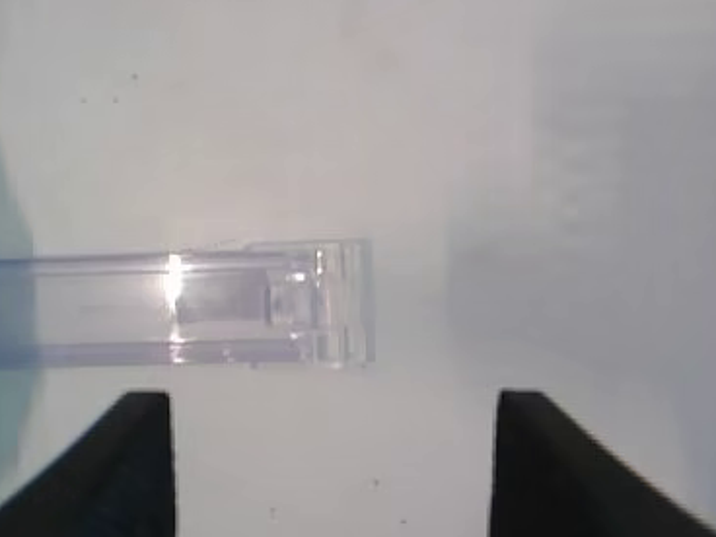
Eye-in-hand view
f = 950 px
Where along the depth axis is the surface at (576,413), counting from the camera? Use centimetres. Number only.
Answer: 29.1
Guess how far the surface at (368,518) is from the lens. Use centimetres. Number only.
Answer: 29.8
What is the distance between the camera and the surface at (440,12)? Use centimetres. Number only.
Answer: 28.2
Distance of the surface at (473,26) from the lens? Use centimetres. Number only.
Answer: 28.2
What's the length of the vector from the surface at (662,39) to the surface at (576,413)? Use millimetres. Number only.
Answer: 113
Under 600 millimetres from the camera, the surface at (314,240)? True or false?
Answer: true
